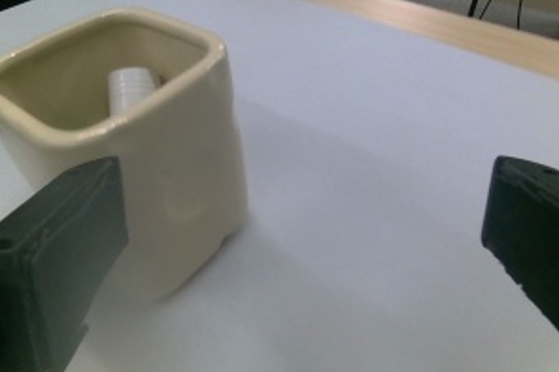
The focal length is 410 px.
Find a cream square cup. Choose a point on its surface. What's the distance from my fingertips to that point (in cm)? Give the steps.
Where the fingertips would meet: pixel (299, 170), depth ≈ 11.2 cm
Cream square cup: pixel (38, 89), depth ≈ 17.9 cm
Forward = object depth - fingertip depth = 17.9 - 11.2 = 6.7 cm
Right of the fingertips ≈ -10.9 cm
Down from the fingertips ≈ -3.2 cm
Total distance = sqrt(forward^2 + right^2 + down^2) = sqrt(6.7^2 + (-10.9)^2 + (-3.2)^2) = 13.2 cm
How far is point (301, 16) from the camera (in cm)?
40.6
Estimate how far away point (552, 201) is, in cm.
7.4
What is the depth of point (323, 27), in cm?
38.8
